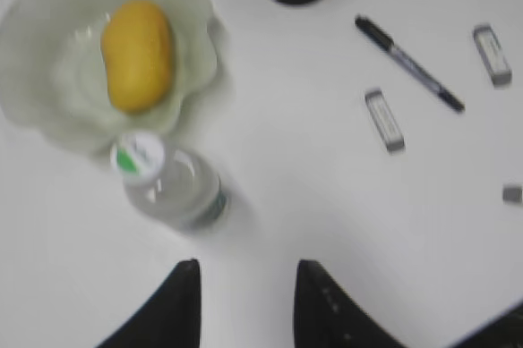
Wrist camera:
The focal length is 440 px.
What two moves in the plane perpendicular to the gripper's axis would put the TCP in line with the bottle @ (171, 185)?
Aligning the claw with the bottle @ (171, 185) in the end effector's frame takes 43 millimeters to the left and 26 millimeters down.
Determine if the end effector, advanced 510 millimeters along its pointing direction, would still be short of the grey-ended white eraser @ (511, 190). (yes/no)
no
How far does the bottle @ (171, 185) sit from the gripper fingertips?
The straight-line distance between the gripper tips and the bottle @ (171, 185) is 156 millimeters.
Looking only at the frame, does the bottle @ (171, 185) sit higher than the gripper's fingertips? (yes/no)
Yes.
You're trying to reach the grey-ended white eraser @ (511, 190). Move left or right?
Relative to the end effector, the grey-ended white eraser @ (511, 190) falls on the right.
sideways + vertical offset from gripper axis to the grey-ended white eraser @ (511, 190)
Aligning the claw with the grey-ended white eraser @ (511, 190) in the gripper's own frame takes 225 millimeters to the right and 70 millimeters down.
